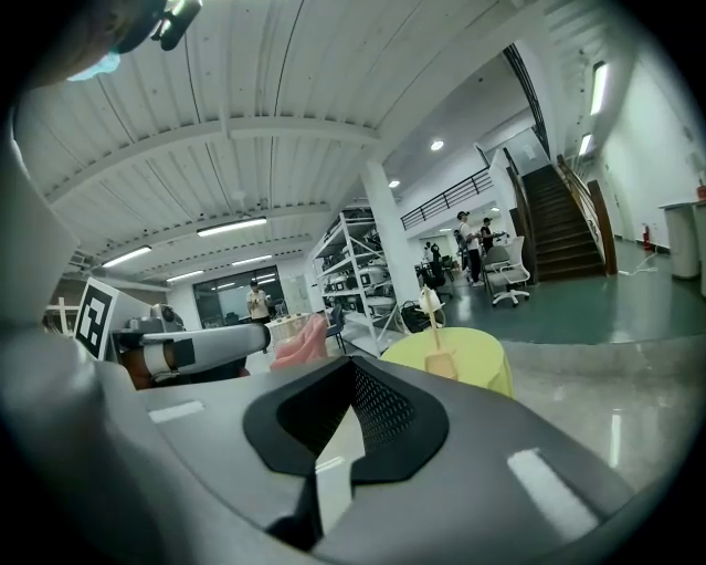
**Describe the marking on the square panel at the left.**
A black and white square fiducial-style marker

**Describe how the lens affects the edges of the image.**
Dark, rounded corners with fisheye distortion

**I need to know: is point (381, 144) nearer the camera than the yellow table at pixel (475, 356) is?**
nope

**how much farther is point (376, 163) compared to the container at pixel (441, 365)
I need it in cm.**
135 centimeters

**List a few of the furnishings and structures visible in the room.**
Staircase, shelving rack, office chairs, yellow round table, pillar

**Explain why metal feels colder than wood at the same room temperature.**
Metal conducts heat away from your skin faster than wood does.

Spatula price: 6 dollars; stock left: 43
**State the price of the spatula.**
6 dollars

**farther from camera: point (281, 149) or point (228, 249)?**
point (228, 249)

